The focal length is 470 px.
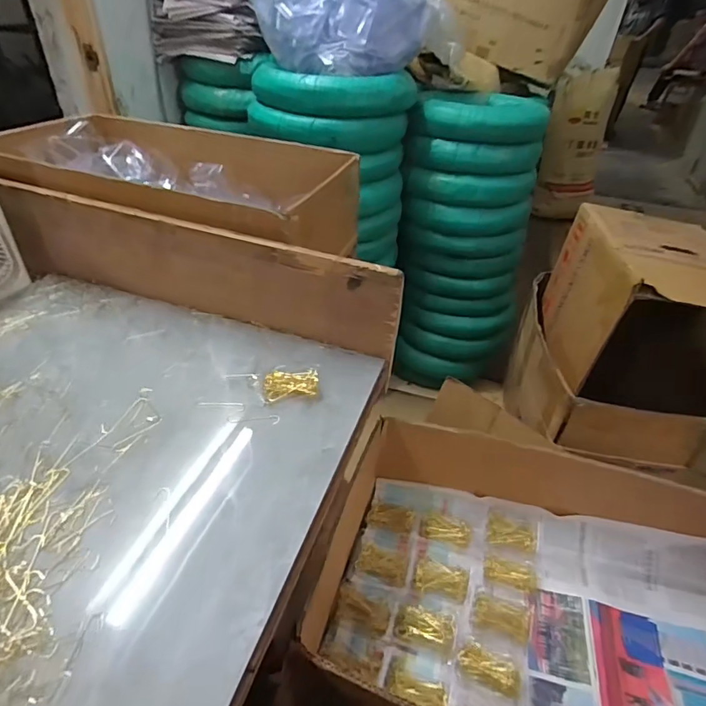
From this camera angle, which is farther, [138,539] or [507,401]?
[507,401]

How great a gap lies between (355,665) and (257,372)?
38.6 cm

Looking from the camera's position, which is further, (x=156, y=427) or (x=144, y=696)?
(x=156, y=427)

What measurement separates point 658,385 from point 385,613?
1.018 m

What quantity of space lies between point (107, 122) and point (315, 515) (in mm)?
950

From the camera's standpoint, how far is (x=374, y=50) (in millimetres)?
1213

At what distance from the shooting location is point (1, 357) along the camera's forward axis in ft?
2.103

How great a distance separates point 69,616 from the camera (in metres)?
0.388

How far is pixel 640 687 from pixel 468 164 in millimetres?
1252

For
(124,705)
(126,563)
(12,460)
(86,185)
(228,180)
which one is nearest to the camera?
(124,705)

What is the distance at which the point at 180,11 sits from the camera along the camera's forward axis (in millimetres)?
1404

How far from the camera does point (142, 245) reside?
0.731m

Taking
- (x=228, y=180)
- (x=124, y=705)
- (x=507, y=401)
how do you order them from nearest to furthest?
1. (x=124, y=705)
2. (x=228, y=180)
3. (x=507, y=401)

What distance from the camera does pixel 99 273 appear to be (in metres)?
0.793

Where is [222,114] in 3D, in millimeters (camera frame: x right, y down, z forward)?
(-427, -780, 1530)

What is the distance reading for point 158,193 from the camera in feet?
2.367

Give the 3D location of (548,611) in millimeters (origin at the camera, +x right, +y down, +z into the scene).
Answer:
(268, 355, 643)

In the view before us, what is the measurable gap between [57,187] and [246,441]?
54.5cm

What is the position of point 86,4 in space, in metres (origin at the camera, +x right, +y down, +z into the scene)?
(-0.721, -0.942, 1.268)

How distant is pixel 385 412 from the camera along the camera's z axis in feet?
5.175

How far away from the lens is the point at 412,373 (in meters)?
1.818

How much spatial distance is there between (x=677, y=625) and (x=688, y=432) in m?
0.622
